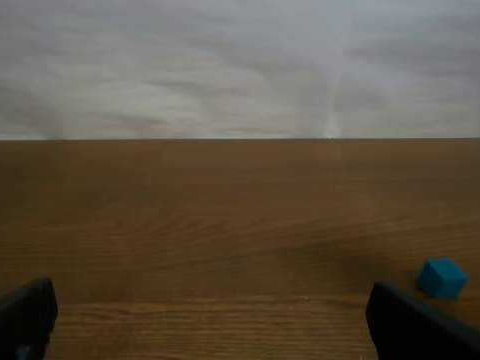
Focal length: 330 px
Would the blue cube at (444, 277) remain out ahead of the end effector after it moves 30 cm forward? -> No
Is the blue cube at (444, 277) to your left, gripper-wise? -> No
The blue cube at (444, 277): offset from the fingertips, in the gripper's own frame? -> Right 21.2 cm; down 14.2 cm; forward 17.3 cm
